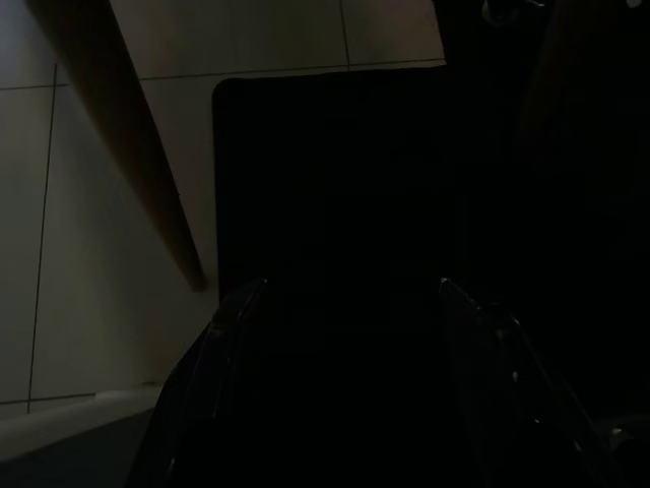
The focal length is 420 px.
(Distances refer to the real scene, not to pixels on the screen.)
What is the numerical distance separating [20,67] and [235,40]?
0.459 metres

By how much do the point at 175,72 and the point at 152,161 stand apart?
1.712ft

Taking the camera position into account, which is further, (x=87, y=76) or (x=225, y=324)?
(x=87, y=76)

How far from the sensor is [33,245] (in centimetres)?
79.3

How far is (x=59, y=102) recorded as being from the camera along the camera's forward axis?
2.923 ft

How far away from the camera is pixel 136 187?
469 millimetres

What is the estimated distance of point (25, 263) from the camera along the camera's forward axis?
783 millimetres

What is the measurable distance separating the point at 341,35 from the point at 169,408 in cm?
94.9

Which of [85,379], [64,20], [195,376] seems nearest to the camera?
[195,376]

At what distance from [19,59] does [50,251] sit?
44.1 centimetres

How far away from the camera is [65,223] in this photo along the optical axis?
806mm

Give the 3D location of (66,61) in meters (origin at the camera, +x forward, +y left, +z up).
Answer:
(0.320, 0.200, 0.141)

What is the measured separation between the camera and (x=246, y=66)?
0.869 meters

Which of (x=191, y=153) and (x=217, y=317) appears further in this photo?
(x=191, y=153)

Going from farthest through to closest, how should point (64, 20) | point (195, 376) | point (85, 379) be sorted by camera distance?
point (85, 379)
point (64, 20)
point (195, 376)

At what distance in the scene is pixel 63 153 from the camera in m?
0.853

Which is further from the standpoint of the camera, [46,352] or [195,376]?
[46,352]

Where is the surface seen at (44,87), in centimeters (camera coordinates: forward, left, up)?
(90.1, 61.2, 33.9)

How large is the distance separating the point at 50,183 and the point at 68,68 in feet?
2.017

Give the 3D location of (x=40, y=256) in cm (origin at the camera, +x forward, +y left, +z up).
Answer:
(78.7, 54.2, -2.5)

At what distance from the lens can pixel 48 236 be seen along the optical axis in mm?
799

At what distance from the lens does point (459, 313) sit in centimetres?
9.6

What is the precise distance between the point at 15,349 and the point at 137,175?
1.715 ft
